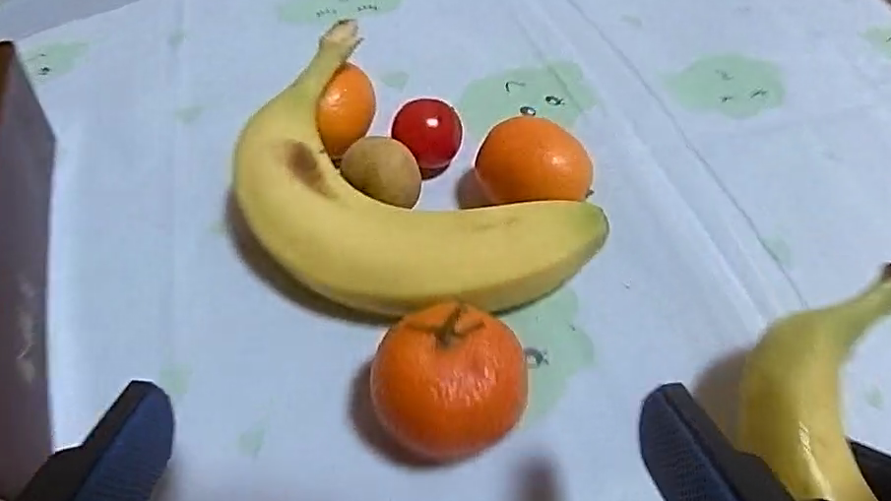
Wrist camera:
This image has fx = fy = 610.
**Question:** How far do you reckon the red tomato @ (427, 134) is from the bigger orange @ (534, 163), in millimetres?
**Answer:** 42 mm.

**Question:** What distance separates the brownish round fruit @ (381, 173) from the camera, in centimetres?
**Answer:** 20 cm.

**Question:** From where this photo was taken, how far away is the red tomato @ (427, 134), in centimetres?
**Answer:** 21 cm.

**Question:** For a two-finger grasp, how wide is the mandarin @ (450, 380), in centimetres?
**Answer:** 4 cm.

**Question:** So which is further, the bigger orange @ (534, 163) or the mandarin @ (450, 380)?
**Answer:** The bigger orange.

